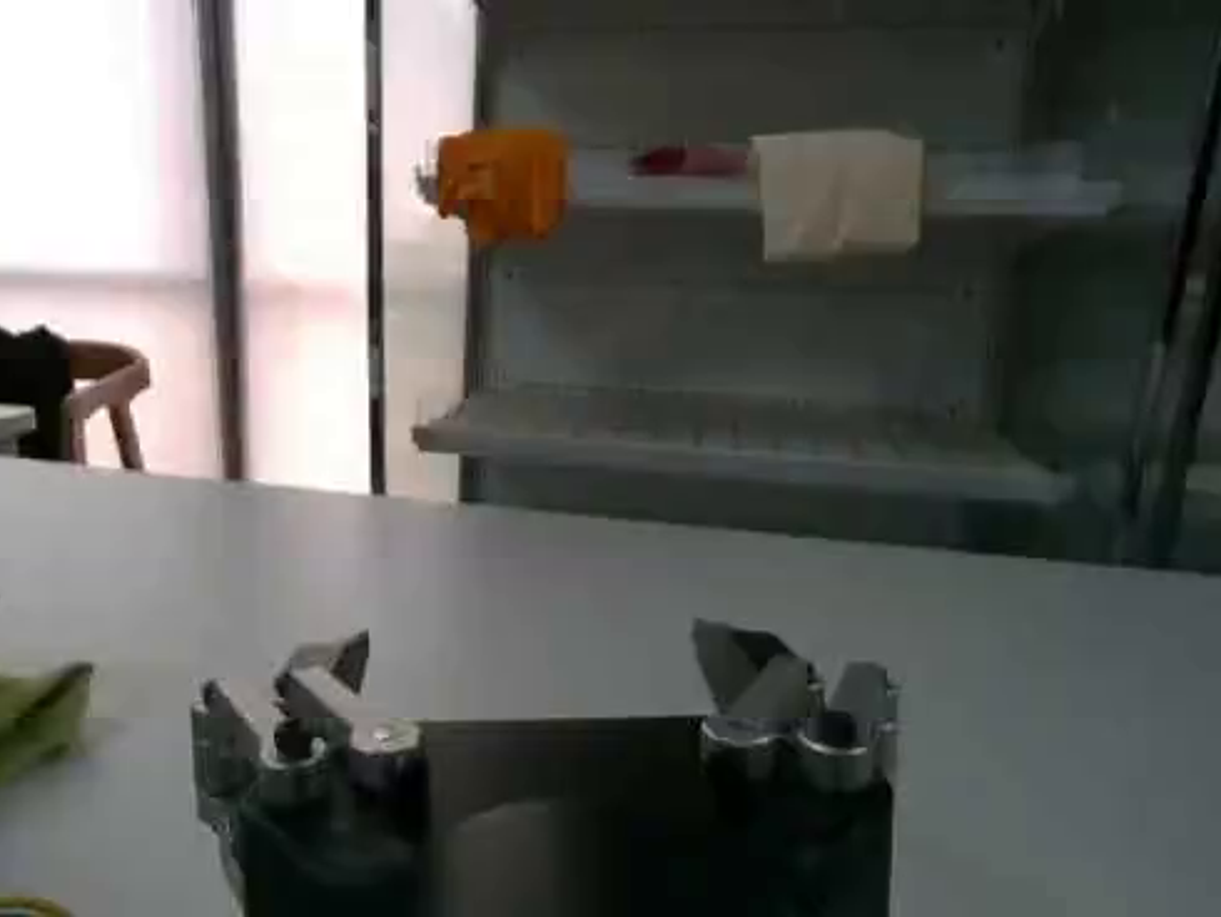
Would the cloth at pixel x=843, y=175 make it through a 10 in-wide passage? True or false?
true
